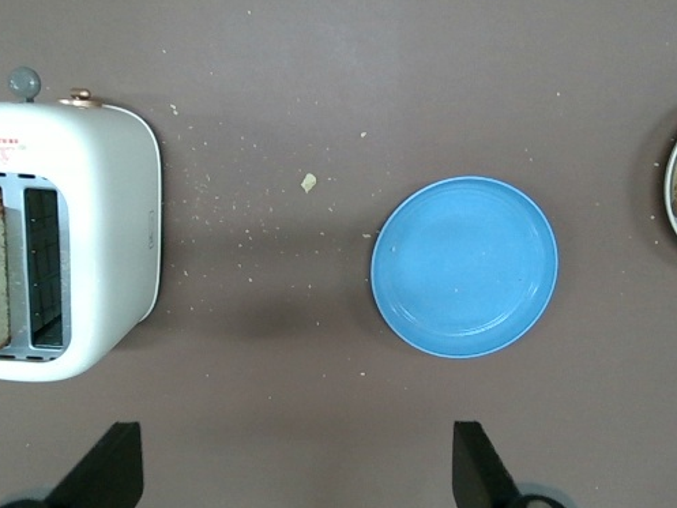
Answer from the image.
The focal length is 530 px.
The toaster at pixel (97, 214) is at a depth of 401 mm.
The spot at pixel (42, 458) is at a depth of 624 mm.
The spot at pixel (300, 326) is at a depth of 593 mm.
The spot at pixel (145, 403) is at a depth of 611 mm.
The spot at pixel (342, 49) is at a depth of 523 mm.
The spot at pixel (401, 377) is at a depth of 612 mm.
